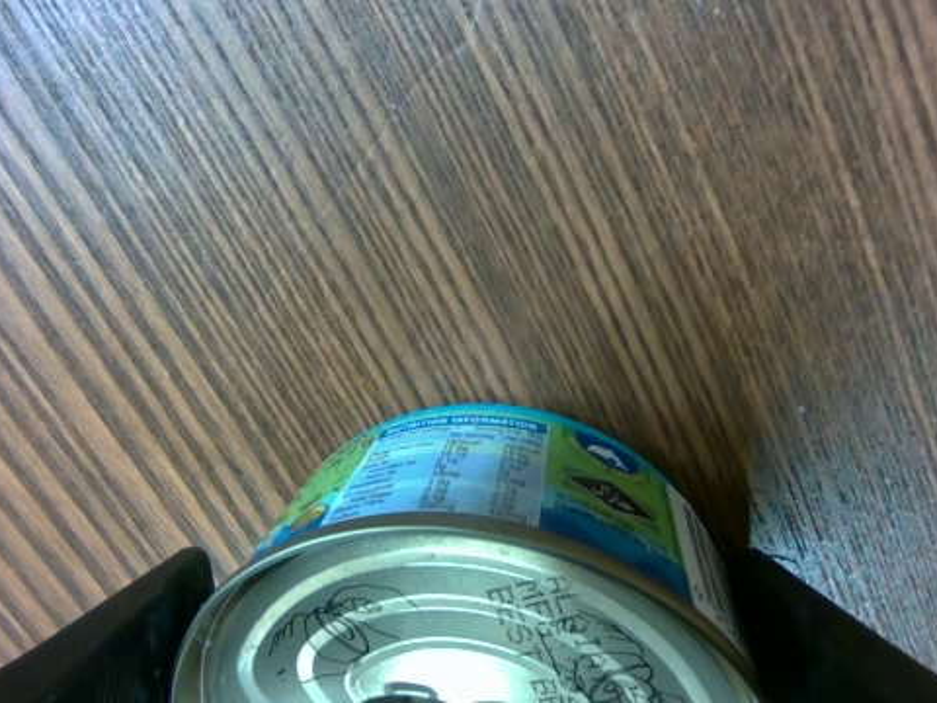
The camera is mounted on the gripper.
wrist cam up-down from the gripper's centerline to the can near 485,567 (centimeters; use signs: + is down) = -2.1
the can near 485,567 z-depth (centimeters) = 6.9
